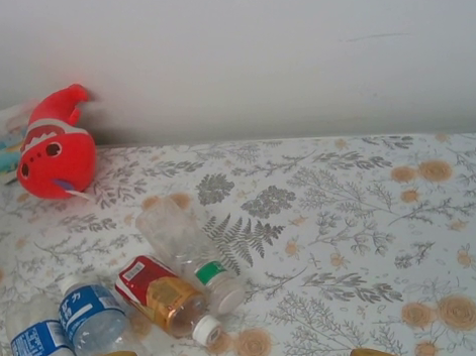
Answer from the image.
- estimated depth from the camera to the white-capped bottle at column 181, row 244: 48.0 cm
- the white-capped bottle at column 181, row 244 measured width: 5.6 cm
